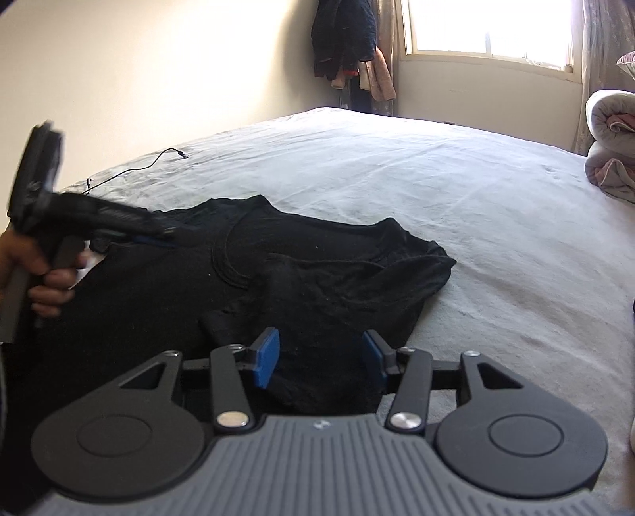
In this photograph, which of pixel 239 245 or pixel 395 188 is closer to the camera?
pixel 239 245

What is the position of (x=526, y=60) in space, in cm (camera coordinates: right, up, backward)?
(154.2, 151.4, -138.4)

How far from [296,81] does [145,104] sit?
1265 millimetres

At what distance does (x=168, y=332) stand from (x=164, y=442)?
0.609 ft

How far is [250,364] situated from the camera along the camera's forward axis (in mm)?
97

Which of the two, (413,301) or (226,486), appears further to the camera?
(413,301)

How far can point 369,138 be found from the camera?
0.815 meters

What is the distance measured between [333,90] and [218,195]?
2466 millimetres

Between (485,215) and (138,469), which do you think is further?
(485,215)

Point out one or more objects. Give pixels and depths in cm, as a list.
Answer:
- pale grey sheet (436, 190): 42.2 cm
- shirt (277, 270): 25.9 cm

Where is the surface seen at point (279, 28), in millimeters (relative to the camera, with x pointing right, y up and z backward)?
(-321, 1883, -1798)

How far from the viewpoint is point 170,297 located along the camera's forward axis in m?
0.241

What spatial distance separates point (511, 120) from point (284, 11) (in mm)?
1974

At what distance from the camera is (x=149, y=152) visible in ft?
5.084

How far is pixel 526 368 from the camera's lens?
0.151 metres

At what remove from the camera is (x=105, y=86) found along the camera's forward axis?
3.774 feet

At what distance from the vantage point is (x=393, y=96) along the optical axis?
2.122m

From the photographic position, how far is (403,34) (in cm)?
186.7
